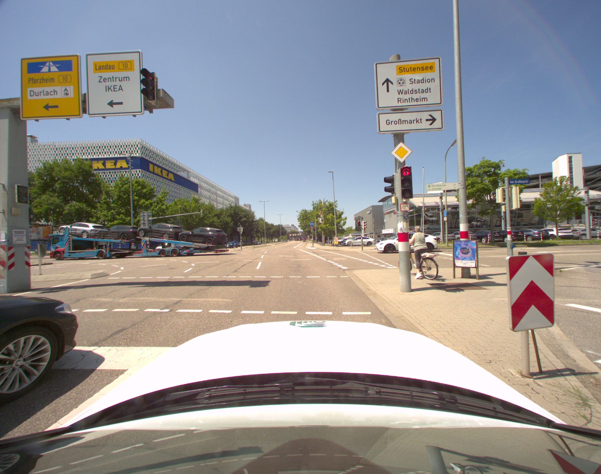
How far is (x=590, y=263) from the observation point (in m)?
9.63

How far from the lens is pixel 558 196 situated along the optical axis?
24264mm

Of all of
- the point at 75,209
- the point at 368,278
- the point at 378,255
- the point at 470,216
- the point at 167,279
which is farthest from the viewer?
the point at 470,216

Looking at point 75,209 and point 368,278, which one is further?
point 75,209

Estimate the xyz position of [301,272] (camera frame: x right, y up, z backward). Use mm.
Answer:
(-125, -1538, -9350)

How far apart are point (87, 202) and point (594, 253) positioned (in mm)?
68509

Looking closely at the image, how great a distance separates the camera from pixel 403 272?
8.46m

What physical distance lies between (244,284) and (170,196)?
77995 millimetres

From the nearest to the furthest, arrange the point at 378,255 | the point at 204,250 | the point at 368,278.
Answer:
the point at 368,278, the point at 378,255, the point at 204,250

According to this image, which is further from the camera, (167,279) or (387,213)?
(387,213)

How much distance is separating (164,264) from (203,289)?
32.8 ft

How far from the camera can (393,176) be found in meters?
6.29

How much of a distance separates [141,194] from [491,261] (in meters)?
56.3

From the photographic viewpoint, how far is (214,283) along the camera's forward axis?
7524mm

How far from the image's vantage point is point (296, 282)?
301 inches

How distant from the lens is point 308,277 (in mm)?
8224

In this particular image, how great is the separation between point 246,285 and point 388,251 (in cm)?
1548

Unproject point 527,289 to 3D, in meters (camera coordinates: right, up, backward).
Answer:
(5.80, -1.38, -5.85)

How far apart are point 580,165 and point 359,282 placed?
374 feet

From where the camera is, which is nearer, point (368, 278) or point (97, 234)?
point (368, 278)

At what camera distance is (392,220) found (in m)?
57.6

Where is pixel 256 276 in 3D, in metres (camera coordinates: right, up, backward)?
(-1.88, -1.56, -8.74)

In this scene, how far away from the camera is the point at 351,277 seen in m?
8.20
